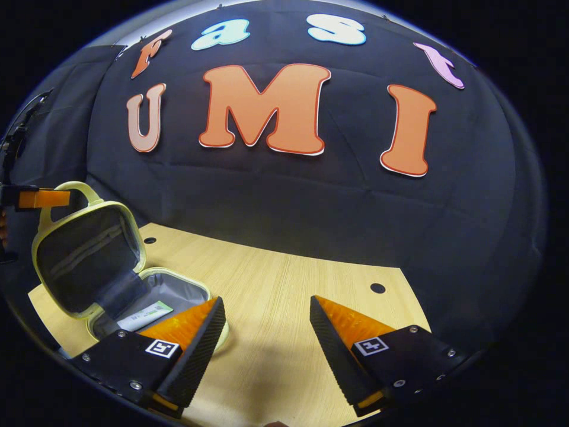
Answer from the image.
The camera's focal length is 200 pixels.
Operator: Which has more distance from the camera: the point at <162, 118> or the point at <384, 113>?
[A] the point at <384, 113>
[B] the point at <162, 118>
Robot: [B]
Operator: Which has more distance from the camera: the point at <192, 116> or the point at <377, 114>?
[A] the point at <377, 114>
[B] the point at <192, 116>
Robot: [B]
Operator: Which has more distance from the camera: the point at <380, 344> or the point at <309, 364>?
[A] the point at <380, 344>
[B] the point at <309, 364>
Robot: [B]
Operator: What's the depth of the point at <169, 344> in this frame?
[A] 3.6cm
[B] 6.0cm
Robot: [B]
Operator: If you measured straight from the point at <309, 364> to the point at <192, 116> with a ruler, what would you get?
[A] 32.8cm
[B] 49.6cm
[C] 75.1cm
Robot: [C]
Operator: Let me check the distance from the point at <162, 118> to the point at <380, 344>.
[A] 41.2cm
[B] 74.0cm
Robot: [B]
